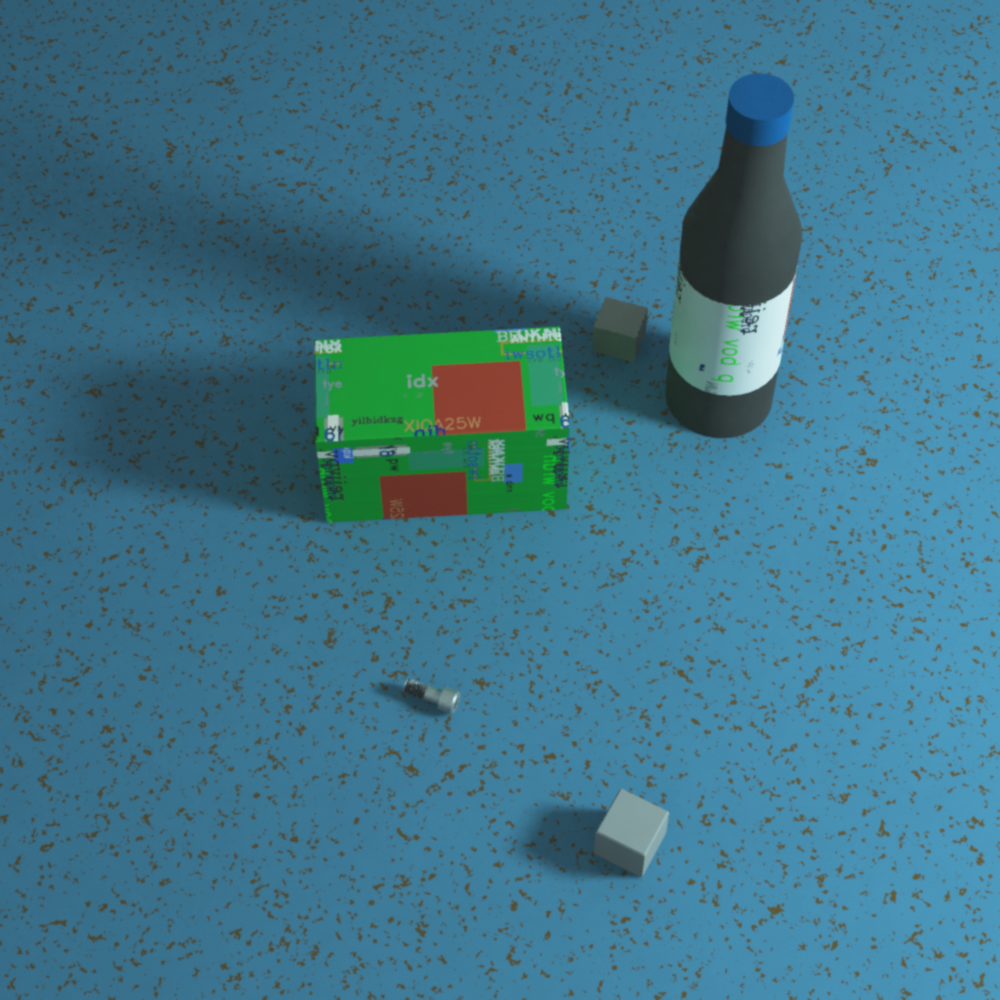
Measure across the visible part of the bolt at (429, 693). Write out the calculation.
Actual size ≈ 2.9 cm
Edges: (404, 685), (457, 703)
Apparent size = √((457 - 404)² + (703 - 685)²) = 56 px
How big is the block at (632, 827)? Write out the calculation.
Actual size ≈ 3.4 cm
Edges: (615, 863), (646, 801)
Apparent size = √((646 - 615)² + (863 - 801)²) = 69 px
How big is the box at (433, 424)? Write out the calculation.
Actual size ≈ 12.8 cm
Edges: (315, 431), (568, 417)
Apparent size = √((568 - 315)² + (431 - 417)²) = 253 px
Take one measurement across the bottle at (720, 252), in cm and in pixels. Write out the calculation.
Actual size ≈ 5.8 cm
Edges: (680, 245), (796, 265)
Apparent size = √((796 - 680)² + (265 - 245)²) = 118 px
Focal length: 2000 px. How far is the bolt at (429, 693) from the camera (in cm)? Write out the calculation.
Distance = focal length · actual size / apparent size = 2000 · 2.9 / 56 = 103.6 cm
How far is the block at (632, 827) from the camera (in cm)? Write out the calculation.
Distance = focal length · actual size / apparent size = 2000 · 3.4 / 69 = 98.6 cm
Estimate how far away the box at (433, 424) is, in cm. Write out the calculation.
Distance = focal length · actual size / apparent size = 2000 · 12.8 / 253 = 101.2 cm
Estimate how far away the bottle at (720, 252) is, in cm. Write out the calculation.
Distance = focal length · actual size / apparent size = 2000 · 5.8 / 118 = 98.3 cm
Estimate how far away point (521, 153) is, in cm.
121.7
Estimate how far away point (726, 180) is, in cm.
95.7
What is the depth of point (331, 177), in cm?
120.8
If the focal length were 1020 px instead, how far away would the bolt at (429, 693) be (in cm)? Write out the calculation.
Distance = focal length · actual size / apparent size = 1020 · 2.9 / 56 = 52.8 cm
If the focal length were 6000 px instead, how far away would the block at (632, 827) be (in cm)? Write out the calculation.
Distance = focal length · actual size / apparent size = 6000 · 3.4 / 69 = 295.7 cm
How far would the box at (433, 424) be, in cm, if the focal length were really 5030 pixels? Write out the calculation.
Distance = focal length · actual size / apparent size = 5030 · 12.8 / 253 = 254.5 cm
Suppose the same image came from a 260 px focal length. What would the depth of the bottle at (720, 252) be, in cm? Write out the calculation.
Distance = focal length · actual size / apparent size = 260 · 5.8 / 118 = 12.8 cm
